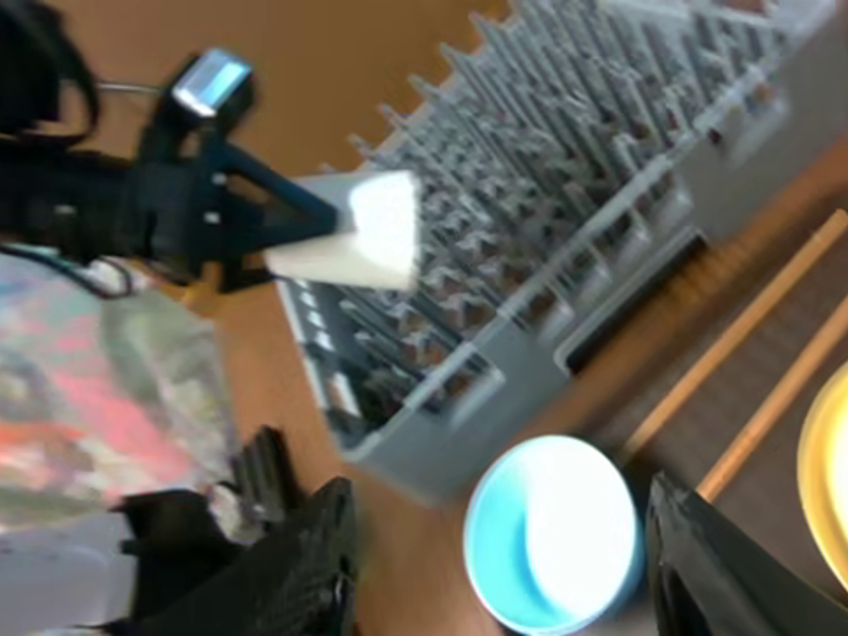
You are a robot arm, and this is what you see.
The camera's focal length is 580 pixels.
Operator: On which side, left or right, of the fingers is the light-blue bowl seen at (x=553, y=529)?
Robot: Right
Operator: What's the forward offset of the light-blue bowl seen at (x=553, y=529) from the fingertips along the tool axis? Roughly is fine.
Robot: 23cm
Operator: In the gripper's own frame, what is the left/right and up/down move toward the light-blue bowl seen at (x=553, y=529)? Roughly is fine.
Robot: Right: 4cm, down: 23cm
